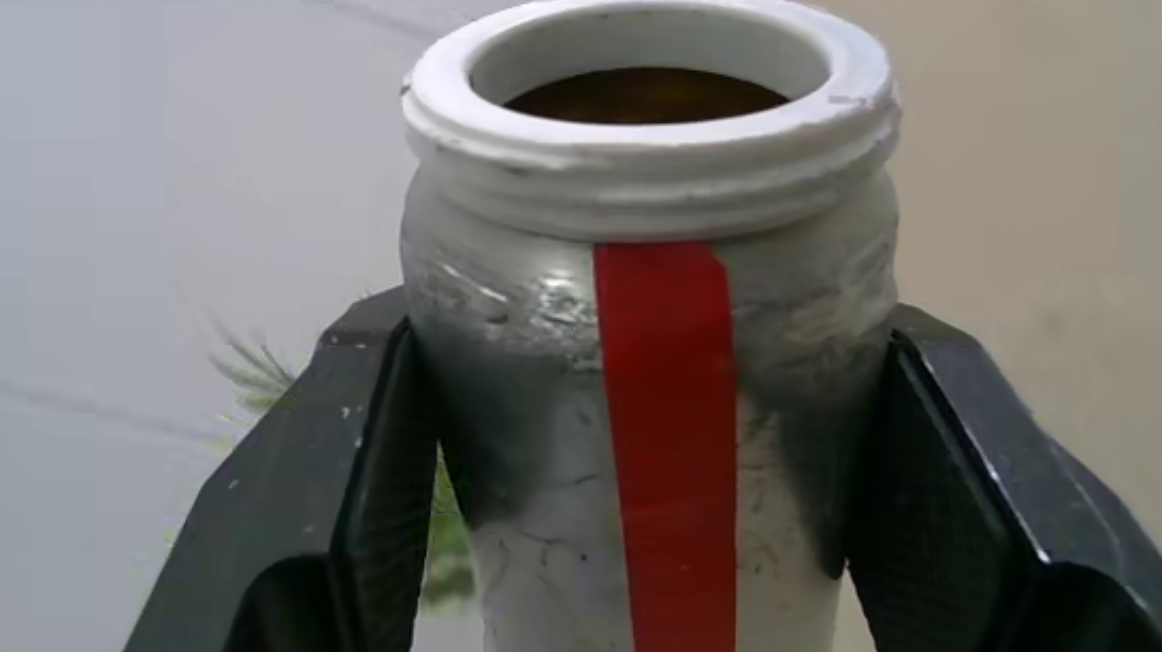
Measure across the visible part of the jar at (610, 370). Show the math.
Physical span ~ 4.0 cm
Endpoints: (429, 368), (879, 374)
Span in the image = sqrt((879 - 429)**2 + (374 - 368)**2) = 450 px
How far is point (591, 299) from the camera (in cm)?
6.4
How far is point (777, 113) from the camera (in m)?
0.064
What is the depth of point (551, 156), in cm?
6.1
